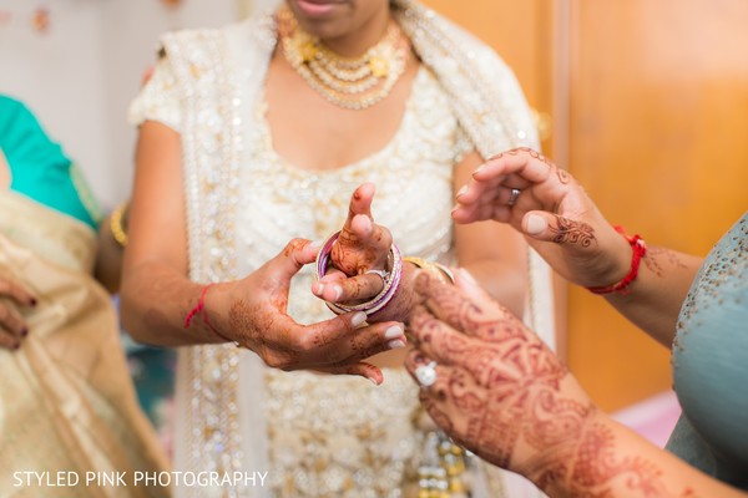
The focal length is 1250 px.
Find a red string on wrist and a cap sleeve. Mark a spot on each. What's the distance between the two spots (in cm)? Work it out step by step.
Red string on wrist: pixel (633, 269), depth ≈ 117.5 cm
Cap sleeve: pixel (158, 98), depth ≈ 134.5 cm
Difference in the image plane ≈ 50.9 cm
Depth difference = 134.5 − 117.5 = 17.0 cm
Distance = √(difference in the image plane² + depth difference²) = √(50.9² + 17.0²) = 53.7 cm
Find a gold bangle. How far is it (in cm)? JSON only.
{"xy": [433, 269], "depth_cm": 102.6}
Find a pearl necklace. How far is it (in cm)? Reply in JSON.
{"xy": [344, 70], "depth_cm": 138.3}
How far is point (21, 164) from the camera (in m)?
1.41
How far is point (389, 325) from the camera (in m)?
1.01
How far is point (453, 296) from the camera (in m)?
0.92
